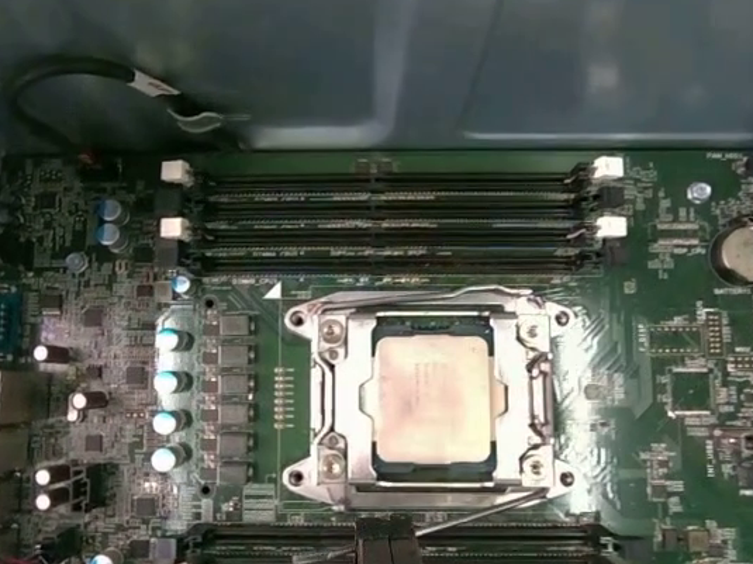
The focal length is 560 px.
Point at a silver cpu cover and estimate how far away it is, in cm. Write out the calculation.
Location: (434, 397)
Edge pixels: (311, 398), (552, 398)
Apparent size = 552 - 311 = 241 px
True size ~ 8.3 cm
Depth = focal length * true size / apparent size = 560 * 8.3 / 241 = 19.3 cm
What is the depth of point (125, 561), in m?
0.193
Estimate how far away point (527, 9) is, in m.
0.130
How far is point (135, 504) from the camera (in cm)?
19.5
